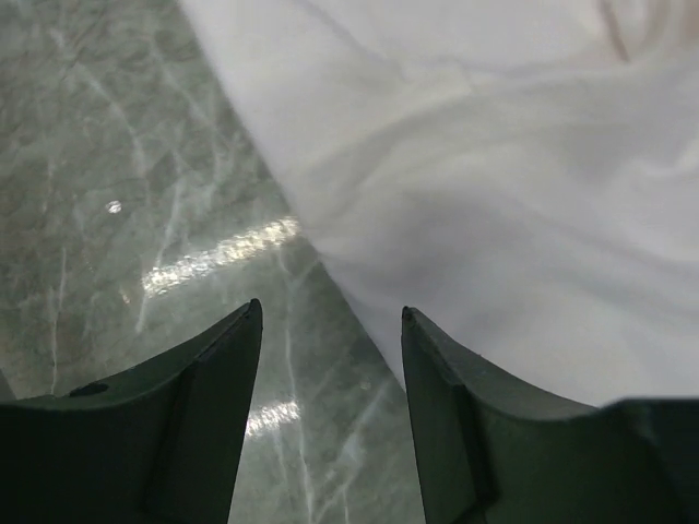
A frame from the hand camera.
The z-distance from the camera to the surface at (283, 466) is 23.1 cm.
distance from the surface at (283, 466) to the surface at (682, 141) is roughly 26.4 cm
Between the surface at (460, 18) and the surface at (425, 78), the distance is 3.8 cm.
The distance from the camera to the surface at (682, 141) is 20.8 cm.
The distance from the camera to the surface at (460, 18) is 21.4 cm.
